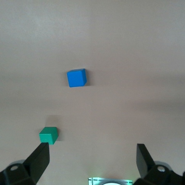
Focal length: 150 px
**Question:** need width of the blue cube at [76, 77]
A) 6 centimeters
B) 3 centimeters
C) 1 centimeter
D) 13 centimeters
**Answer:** A

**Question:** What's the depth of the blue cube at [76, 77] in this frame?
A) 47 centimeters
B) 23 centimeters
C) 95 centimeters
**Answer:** A

